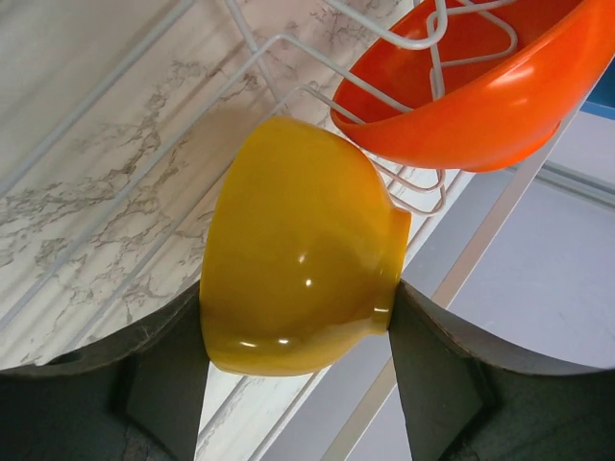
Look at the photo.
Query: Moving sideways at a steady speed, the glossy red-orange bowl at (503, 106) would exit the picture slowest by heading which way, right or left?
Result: Left
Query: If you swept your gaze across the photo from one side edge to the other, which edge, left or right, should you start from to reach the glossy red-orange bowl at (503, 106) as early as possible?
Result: Right
